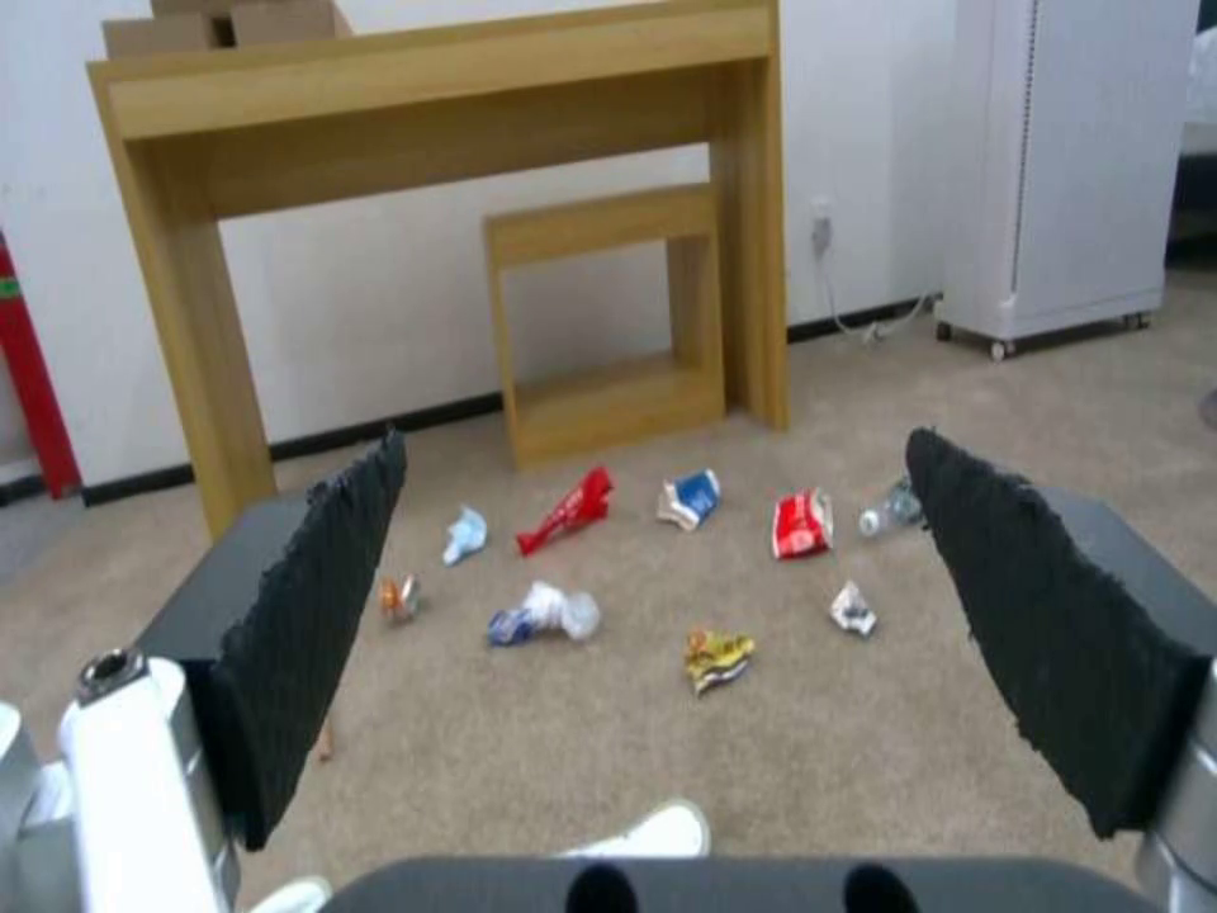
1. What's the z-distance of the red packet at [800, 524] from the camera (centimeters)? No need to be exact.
That's 109 cm.
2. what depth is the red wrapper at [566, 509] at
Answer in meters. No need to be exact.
1.23 m.
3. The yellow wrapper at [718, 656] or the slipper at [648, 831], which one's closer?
I'd say the slipper.
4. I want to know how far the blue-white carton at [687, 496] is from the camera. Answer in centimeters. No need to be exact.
It's roughly 123 cm from the lens.
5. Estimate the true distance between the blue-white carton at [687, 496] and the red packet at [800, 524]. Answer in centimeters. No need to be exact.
That's roughly 23 cm.
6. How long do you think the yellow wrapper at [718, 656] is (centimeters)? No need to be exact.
Best guess, 11 cm.
